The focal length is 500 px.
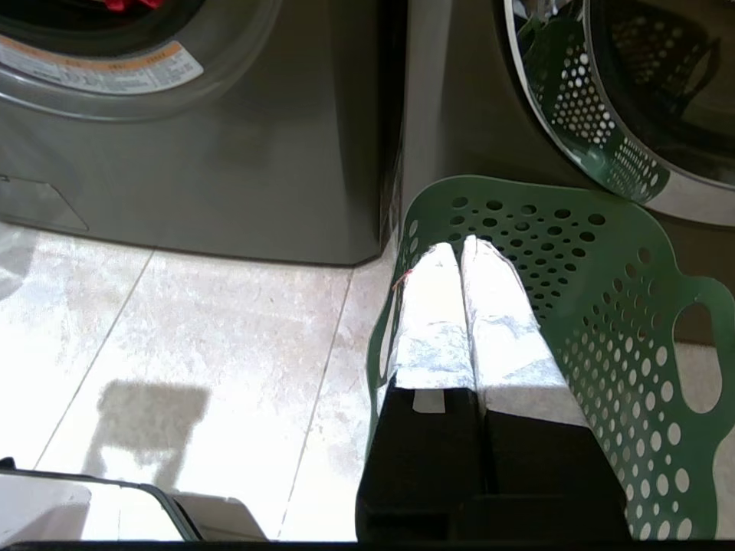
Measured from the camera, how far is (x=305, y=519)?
25.00 inches

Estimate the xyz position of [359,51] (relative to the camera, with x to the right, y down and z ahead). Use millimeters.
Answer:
(-7, -226, 503)

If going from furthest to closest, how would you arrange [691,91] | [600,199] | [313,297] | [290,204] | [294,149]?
[313,297] > [290,204] > [294,149] > [600,199] > [691,91]

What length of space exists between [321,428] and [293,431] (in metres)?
0.039

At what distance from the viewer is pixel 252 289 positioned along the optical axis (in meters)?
0.819

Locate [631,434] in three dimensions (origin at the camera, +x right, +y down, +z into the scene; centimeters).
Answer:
(27.4, 16.5, 48.5)

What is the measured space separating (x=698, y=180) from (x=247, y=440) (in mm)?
628

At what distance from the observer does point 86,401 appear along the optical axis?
2.395 ft

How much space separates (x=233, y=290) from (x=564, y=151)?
553 millimetres

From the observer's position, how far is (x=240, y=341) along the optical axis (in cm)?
77.2

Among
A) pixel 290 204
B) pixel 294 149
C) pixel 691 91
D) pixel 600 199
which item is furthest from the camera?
pixel 290 204

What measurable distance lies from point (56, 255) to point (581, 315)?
2.717 ft

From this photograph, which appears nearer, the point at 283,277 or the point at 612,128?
the point at 612,128

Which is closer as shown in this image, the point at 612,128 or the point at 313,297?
the point at 612,128

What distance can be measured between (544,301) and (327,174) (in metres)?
0.345

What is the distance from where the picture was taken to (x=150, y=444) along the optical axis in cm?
69.6

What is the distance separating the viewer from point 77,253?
86.5cm

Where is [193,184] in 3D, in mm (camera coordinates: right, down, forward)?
(-231, -123, 693)

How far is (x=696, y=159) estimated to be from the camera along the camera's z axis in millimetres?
444

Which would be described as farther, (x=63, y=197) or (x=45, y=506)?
(x=63, y=197)

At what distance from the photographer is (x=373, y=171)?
0.653 metres

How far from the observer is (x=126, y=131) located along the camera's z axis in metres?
0.627

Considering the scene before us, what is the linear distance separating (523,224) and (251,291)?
1.476 feet
